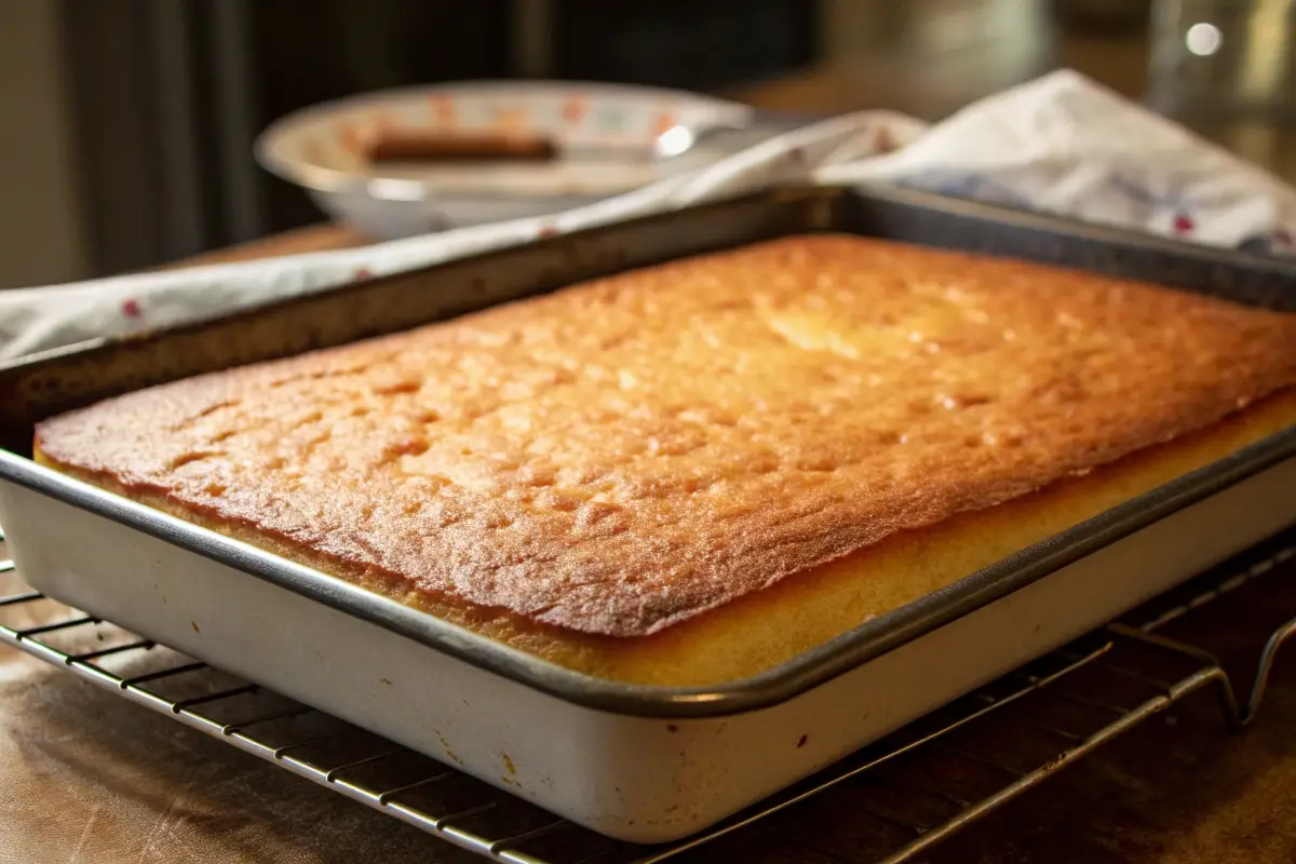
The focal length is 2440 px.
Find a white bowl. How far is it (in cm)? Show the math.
Pixel: (486, 187)
Opposite edges: (260, 163), (751, 117)
Apparent size = sqrt((751 - 260)^2 + (163 - 117)^2) = 493 px
Actual size ≈ 22.9 cm
Depth = focal length * actual size / apparent size = 2440 * 22.9 / 493 = 113.3 cm
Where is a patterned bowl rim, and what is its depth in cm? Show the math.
Pixel: (420, 188)
Opposite edges: (257, 161), (751, 106)
Apparent size = sqrt((751 - 257)^2 + (161 - 106)^2) = 497 px
Actual size ≈ 22.1 cm
Depth = focal length * actual size / apparent size = 2440 * 22.1 / 497 = 108.5 cm
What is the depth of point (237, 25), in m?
1.501
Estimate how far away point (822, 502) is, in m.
0.744
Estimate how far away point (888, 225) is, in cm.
100.2
